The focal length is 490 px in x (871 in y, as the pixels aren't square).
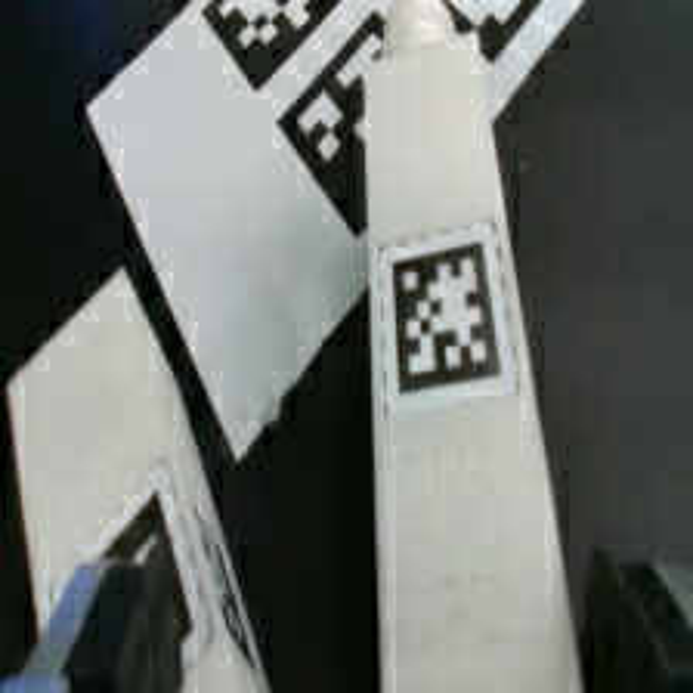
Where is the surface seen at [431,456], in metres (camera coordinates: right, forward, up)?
(0.015, 0.090, -0.012)

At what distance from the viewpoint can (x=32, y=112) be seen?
214mm

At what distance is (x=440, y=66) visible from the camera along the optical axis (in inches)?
5.01

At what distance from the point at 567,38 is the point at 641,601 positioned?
0.127 meters

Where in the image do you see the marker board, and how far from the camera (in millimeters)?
[249, 187], 171 millimeters

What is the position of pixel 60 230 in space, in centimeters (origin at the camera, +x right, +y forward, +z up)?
(-10.8, 18.2, 2.3)

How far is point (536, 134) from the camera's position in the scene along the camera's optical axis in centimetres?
15.4

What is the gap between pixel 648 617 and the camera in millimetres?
69

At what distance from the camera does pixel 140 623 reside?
7.2 centimetres

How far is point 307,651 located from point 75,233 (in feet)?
0.424

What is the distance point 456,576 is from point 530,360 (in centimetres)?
5.8

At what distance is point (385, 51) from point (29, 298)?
133 mm

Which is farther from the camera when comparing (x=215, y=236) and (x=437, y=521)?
(x=215, y=236)

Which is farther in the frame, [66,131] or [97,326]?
[66,131]

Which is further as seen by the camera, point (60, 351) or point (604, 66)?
point (604, 66)

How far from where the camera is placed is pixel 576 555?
0.358 ft

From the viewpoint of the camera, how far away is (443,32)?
0.444 feet

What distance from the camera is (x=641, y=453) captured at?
114mm
